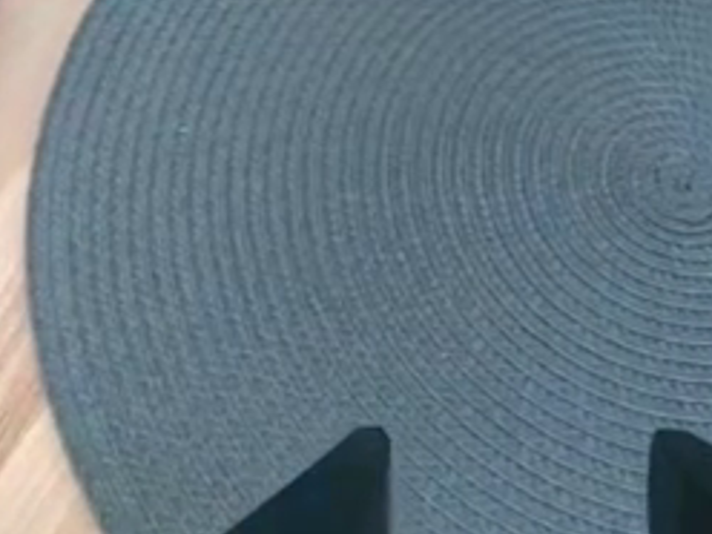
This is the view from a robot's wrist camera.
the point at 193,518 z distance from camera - 22.3 cm.
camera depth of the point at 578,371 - 24.4 cm.
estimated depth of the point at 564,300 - 25.4 cm.
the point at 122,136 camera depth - 27.9 cm.
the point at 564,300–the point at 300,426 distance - 8.0 cm.
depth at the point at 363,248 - 26.1 cm.
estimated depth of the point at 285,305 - 25.2 cm.
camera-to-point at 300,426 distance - 23.4 cm.
